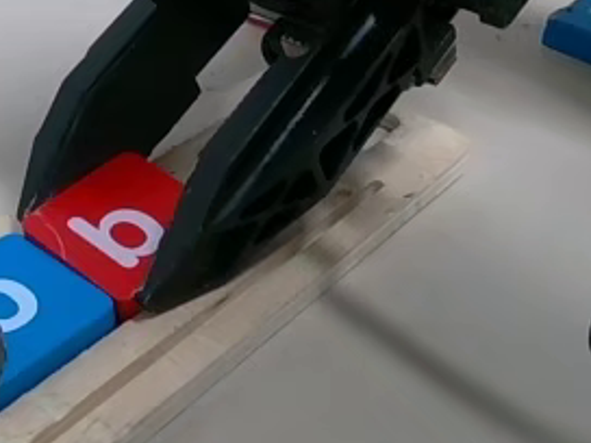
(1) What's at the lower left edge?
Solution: A blue tile with white marking
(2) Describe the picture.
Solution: A black gripper grasps a red lettered tile beside a blue one on a grooved wooden piece, on a pale surface.
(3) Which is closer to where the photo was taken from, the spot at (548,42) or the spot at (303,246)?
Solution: the spot at (303,246)
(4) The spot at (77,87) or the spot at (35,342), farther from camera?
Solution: the spot at (77,87)
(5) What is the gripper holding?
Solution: It is holding a red tile with a white letter on it.
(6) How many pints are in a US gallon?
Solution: 8 pints
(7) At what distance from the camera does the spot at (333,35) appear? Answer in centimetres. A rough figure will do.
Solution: 17 centimeters
